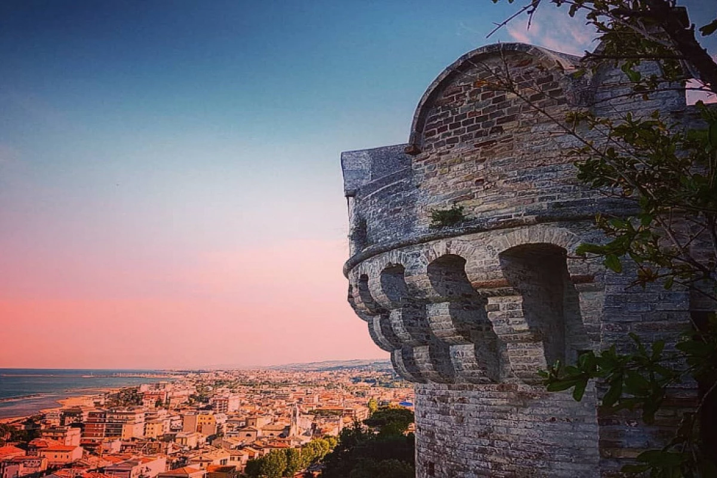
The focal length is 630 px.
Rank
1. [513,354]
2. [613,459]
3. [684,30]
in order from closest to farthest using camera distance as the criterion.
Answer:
[684,30] → [613,459] → [513,354]

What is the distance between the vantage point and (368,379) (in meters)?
56.6

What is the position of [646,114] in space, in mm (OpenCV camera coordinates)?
(2729, -1182, 5953)

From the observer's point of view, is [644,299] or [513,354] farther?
[513,354]

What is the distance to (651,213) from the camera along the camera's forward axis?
3.29 m

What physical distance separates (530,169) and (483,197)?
1.83 feet

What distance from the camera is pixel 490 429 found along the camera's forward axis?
677 cm

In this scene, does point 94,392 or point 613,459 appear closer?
point 613,459

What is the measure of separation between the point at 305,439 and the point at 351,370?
35603 mm

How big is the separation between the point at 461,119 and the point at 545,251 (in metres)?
1.75

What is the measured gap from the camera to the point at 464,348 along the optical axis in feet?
22.5

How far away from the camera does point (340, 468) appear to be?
24.7 metres

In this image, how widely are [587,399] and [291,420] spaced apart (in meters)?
30.9

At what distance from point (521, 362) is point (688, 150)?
255 centimetres

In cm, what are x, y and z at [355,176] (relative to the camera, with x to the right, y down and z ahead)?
(-4, -97, 977)

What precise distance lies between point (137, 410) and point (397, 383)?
2719 cm

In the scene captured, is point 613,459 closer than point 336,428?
Yes

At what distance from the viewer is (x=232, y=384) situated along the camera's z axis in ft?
144

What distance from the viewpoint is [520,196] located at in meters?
6.25

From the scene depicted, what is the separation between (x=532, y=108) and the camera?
643 centimetres

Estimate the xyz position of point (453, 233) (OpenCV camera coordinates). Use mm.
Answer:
(985, -59, 6531)

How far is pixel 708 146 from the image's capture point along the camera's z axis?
3.38 metres

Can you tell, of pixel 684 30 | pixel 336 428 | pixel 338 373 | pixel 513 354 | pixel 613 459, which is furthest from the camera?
pixel 338 373
